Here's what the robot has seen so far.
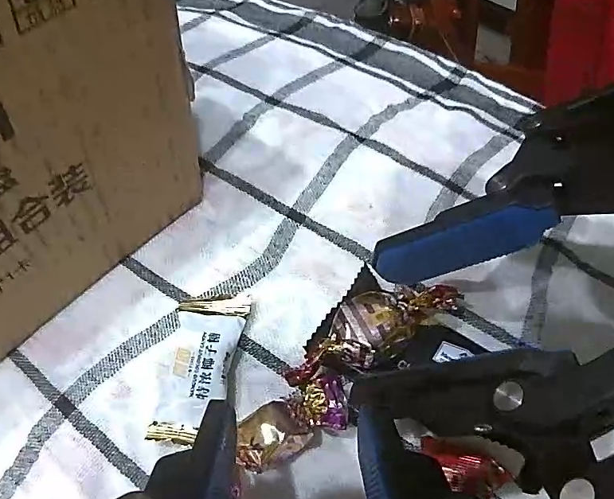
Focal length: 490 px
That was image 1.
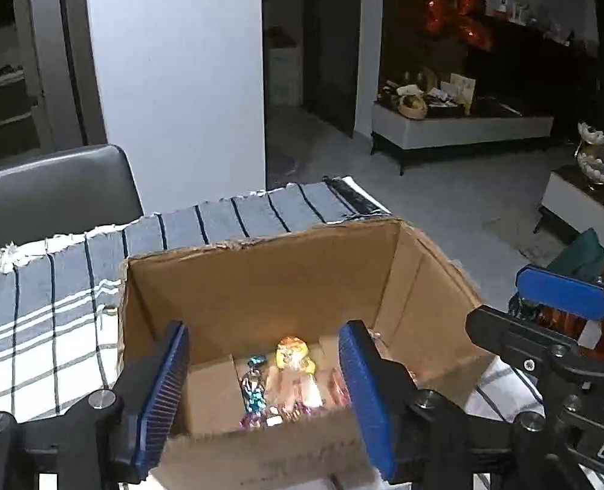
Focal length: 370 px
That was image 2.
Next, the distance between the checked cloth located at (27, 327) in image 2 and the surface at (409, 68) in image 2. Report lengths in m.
2.596 metres
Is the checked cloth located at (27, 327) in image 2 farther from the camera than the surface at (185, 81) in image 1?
yep
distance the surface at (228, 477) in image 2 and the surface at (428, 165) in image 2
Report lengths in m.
2.558 metres
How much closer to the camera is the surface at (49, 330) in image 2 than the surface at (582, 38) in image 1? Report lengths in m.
0.055 metres
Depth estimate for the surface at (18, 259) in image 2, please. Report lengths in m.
0.456 metres
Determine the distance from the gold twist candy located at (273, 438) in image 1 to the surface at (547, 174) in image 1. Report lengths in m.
0.110 metres
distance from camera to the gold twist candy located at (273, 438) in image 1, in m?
0.135 metres
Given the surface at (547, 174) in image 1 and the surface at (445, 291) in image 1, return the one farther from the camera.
the surface at (445, 291) in image 1
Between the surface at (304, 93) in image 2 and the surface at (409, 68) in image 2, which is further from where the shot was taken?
the surface at (304, 93) in image 2
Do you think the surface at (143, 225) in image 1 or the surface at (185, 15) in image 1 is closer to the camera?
the surface at (143, 225) in image 1
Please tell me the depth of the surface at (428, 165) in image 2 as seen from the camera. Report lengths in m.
2.474 metres
